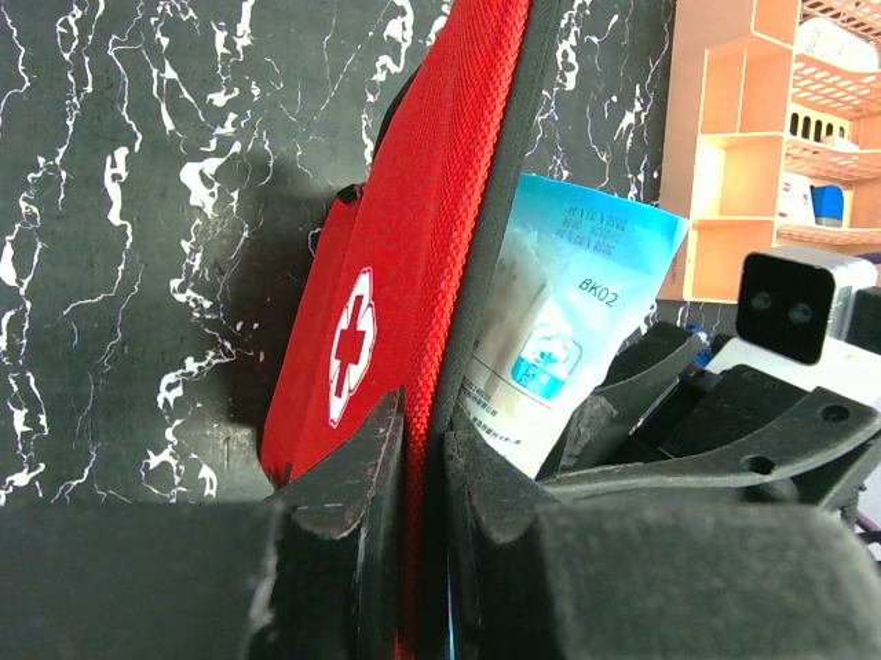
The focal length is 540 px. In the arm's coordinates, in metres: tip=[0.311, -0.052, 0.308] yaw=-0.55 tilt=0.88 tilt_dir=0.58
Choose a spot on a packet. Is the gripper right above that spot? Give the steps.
Packet: pixel (585, 257)
Spot straight below the gripper: (254, 324)
Error right in the picture ≈ 0.032 m
Error up in the picture ≈ 0.040 m
Picture right, in the arm's axes = (cos(yaw), sin(yaw)) = (cos(-0.55), sin(-0.55)) = (0.853, -0.523)
Picture up, in the arm's axes = (-sin(yaw), cos(yaw)) = (0.523, 0.853)
Move = error right * picture right + error up * picture up = 0.032 * (0.853, -0.523) + 0.040 * (0.523, 0.853) = (0.048, 0.017) m
Goal = tip + move = (0.311, -0.052) + (0.048, 0.017) = (0.359, -0.035) m
Distance to move = sqrt(0.048^2 + 0.017^2) = 0.051 m
Lined up (within 0.02 m)? 0.051 >= 0.02, so no
